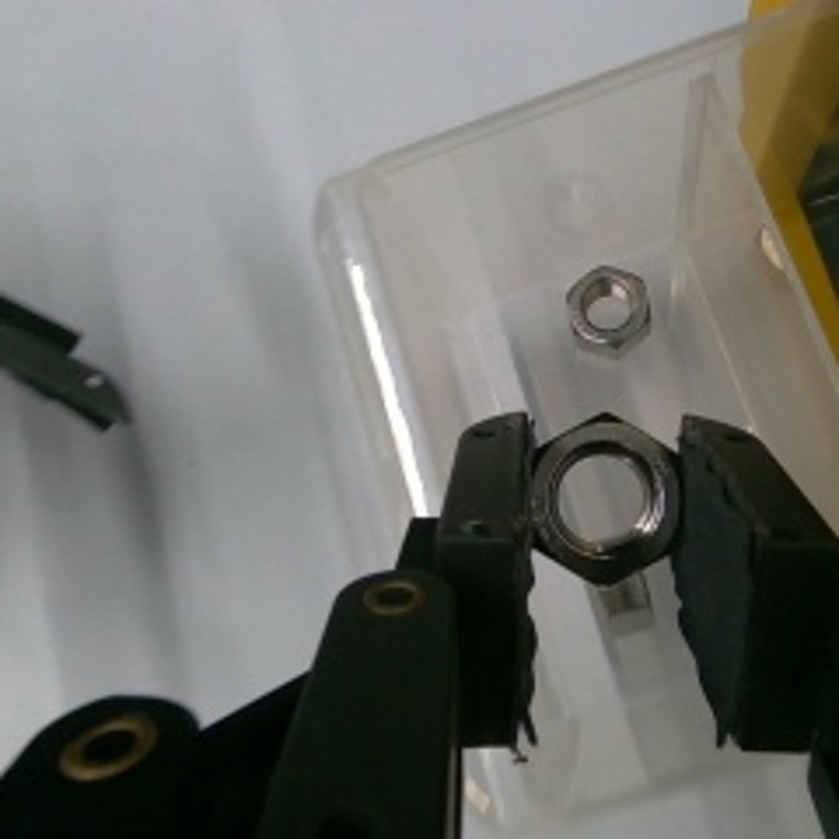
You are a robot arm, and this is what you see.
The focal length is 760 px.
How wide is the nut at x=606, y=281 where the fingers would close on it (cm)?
2.1
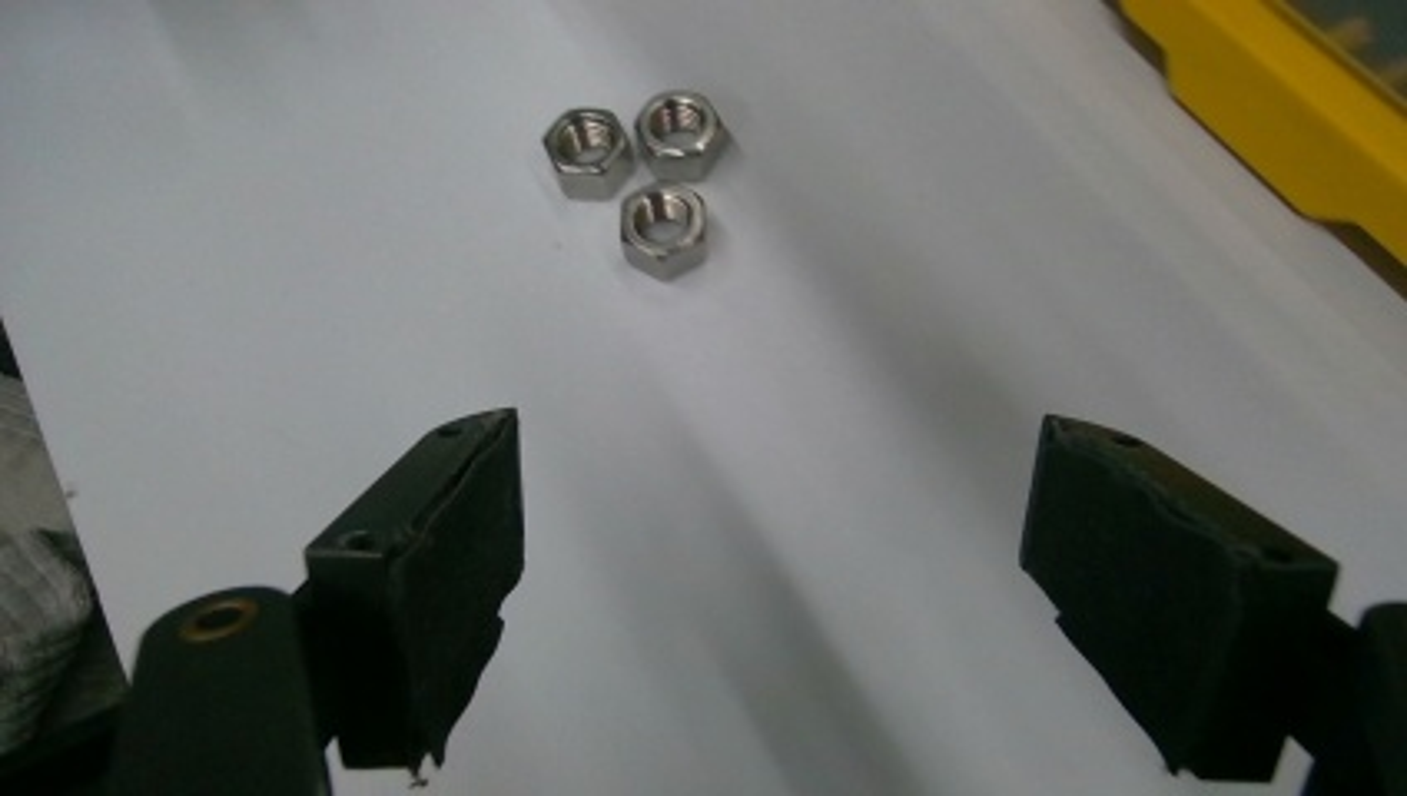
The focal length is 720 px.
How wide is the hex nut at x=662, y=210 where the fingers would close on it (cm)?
2.1
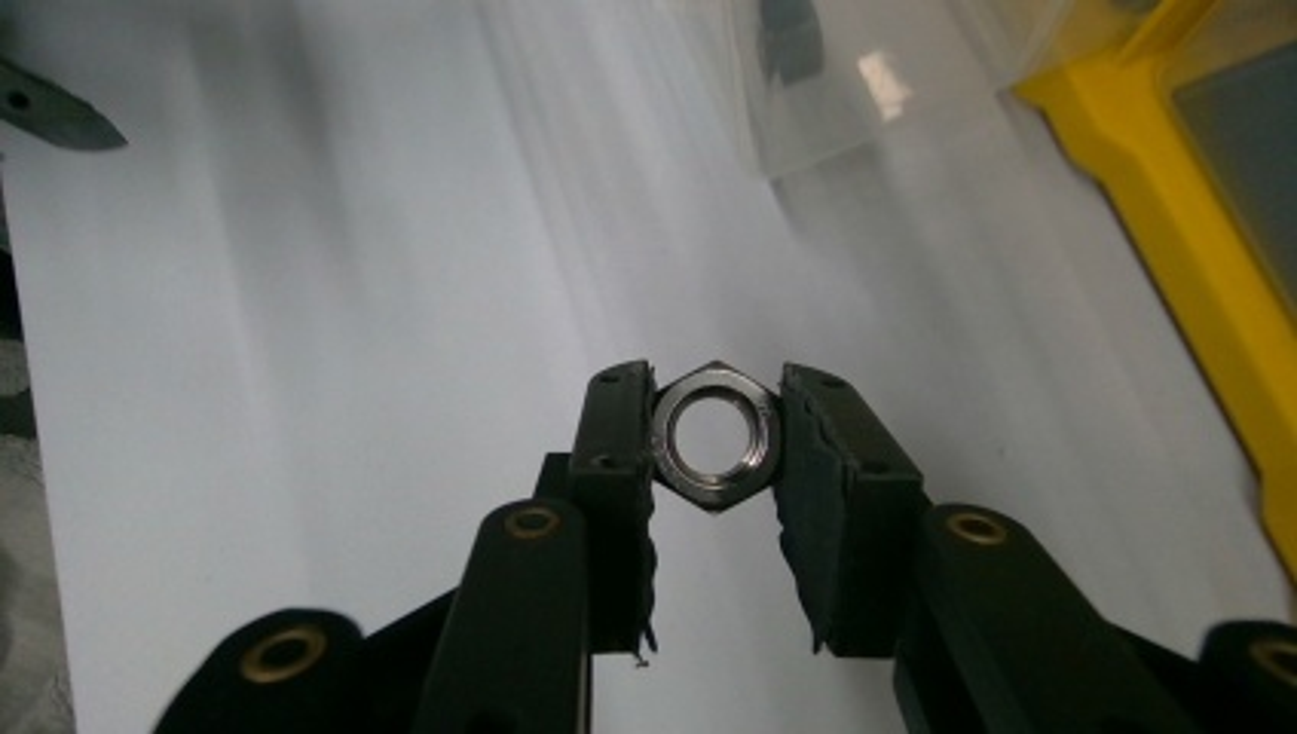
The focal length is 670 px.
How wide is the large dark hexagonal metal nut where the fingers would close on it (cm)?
1.9
